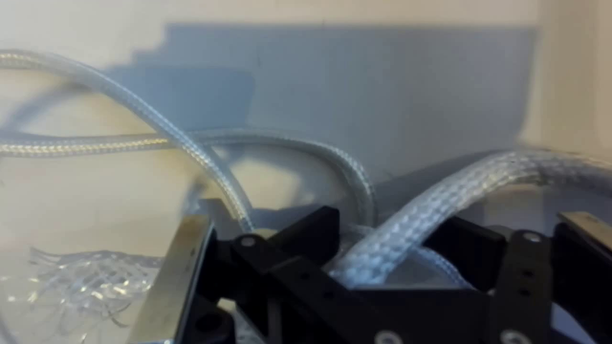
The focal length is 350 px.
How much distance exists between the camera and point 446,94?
14.6 cm

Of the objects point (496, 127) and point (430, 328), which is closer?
point (430, 328)

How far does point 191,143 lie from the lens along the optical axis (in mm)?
141

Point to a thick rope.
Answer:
[426,218]

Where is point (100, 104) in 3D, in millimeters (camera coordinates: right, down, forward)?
(-80, -27, 136)

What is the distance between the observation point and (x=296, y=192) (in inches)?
5.95

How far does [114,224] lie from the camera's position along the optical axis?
14.8 centimetres

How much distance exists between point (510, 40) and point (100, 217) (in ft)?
0.60

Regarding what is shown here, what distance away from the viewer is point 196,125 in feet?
0.46

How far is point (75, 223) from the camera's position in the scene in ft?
0.48

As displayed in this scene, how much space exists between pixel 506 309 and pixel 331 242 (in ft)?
0.24

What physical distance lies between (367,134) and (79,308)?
148mm

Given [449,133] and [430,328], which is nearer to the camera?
[430,328]

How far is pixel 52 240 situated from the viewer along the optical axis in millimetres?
148

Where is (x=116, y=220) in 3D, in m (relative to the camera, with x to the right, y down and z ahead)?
(-0.080, 0.020, 0.148)

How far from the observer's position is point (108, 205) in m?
0.15

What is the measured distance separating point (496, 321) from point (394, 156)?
0.09 metres

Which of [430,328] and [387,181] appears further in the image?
[387,181]
